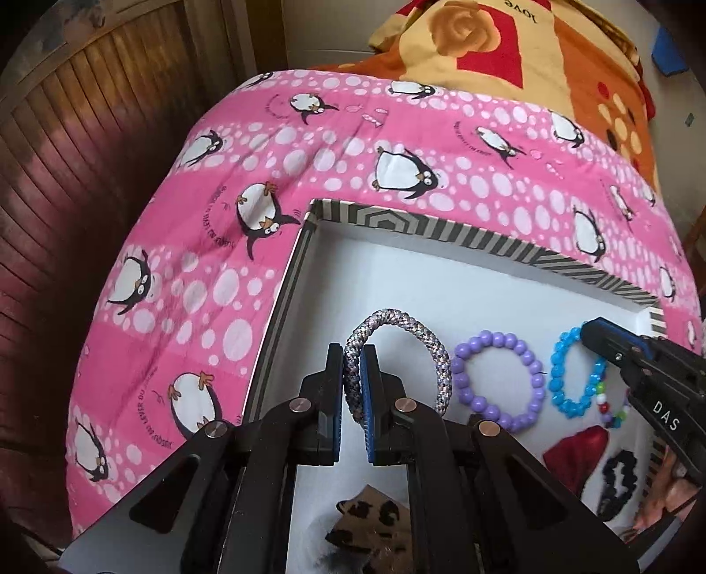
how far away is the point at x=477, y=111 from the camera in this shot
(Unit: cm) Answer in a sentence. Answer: From the viewpoint of this photo, the point at x=477, y=111 is 22.4 cm away.
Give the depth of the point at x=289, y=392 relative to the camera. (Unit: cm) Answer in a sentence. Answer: The point at x=289, y=392 appears at a camera distance of 13.5 cm.
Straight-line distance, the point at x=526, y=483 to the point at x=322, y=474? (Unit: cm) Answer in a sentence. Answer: In the real scene, the point at x=526, y=483 and the point at x=322, y=474 are separated by 10.9 cm, point to point.
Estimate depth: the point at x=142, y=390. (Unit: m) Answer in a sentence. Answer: The camera sees the point at x=142, y=390 at a depth of 0.128 m.
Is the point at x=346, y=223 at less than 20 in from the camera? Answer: yes
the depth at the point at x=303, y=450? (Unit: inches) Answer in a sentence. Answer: From where the picture was taken, the point at x=303, y=450 is about 2.4 in away.
